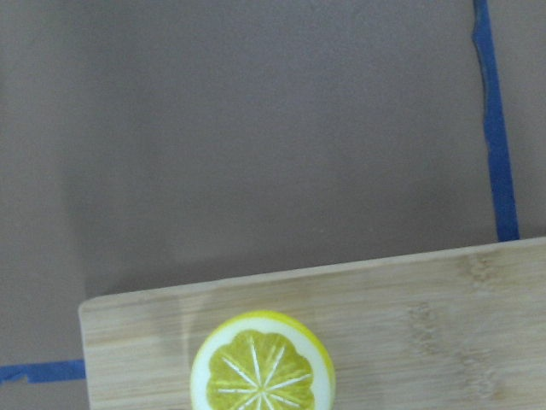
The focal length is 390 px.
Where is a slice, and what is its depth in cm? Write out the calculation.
Pixel: (262, 362)
Opposite edges: (194, 360), (330, 360)
Apparent size = 330 - 194 = 136 px
True size ~ 5.5 cm
Distance from the camera = focal length * true size / apparent size = 390 * 5.5 / 136 = 15.8 cm
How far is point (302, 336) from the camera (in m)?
0.158
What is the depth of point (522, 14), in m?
0.190
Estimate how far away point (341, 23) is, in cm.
19.7
